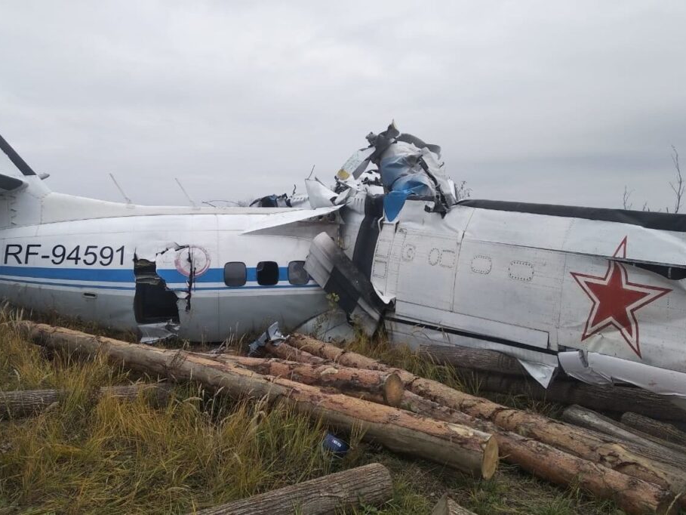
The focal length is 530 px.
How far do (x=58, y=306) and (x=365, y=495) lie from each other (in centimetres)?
665

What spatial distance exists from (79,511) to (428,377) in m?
4.15

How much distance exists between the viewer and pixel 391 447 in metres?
4.59

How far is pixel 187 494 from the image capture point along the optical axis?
4.07 m

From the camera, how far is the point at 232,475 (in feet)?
13.9

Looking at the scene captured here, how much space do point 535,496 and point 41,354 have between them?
246 inches

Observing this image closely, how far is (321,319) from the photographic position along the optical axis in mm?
8246

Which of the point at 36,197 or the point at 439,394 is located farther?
the point at 36,197

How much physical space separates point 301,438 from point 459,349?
2867mm

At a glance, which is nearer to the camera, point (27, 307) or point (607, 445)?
point (607, 445)

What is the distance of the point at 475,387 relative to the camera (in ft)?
21.8

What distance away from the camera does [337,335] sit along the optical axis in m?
8.19

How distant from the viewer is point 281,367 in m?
5.84

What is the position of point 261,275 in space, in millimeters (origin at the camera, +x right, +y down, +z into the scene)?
(-1301, 283, 8370)

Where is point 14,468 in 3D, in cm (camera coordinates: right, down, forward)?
(-261, 168, 415)

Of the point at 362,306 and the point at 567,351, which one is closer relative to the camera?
the point at 567,351

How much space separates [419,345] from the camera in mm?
7218

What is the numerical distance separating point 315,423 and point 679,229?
4276mm

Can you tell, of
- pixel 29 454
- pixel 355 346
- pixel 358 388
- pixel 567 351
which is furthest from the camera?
pixel 355 346

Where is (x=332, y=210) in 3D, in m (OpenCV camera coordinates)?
(-0.18, -0.78, 8.74)

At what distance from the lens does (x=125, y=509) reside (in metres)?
3.85

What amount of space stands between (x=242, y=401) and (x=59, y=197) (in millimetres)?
5971

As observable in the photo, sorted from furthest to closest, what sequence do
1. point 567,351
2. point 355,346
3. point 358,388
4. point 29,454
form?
1. point 355,346
2. point 567,351
3. point 358,388
4. point 29,454
